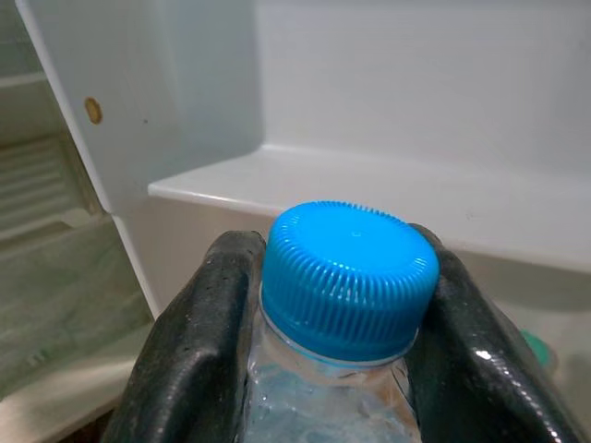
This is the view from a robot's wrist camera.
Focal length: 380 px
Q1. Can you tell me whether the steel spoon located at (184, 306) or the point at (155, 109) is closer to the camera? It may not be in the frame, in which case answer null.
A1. null

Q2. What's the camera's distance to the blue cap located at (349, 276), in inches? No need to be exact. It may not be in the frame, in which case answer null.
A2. 2 in

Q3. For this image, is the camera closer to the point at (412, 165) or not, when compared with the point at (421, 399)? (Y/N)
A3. N

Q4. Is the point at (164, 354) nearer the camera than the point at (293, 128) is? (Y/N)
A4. Y

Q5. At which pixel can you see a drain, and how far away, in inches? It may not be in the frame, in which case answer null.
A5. null

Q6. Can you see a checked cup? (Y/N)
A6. N

